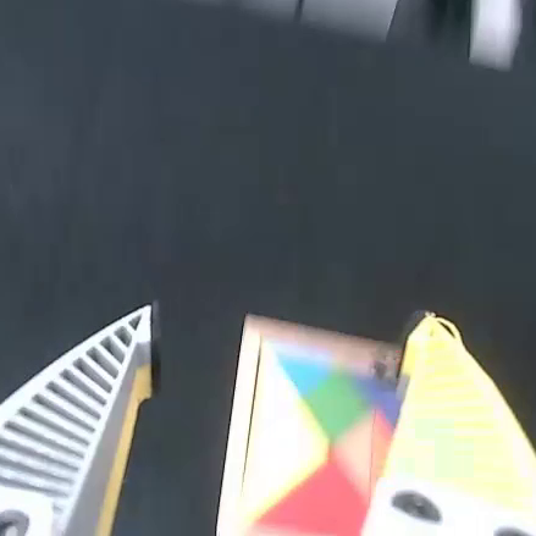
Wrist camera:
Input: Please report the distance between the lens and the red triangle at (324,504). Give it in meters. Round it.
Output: 0.34m
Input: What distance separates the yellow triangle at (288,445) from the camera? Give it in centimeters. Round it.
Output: 35cm
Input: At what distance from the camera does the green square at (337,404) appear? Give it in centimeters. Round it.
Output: 36cm
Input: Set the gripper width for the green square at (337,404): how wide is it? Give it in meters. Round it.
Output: 0.03m
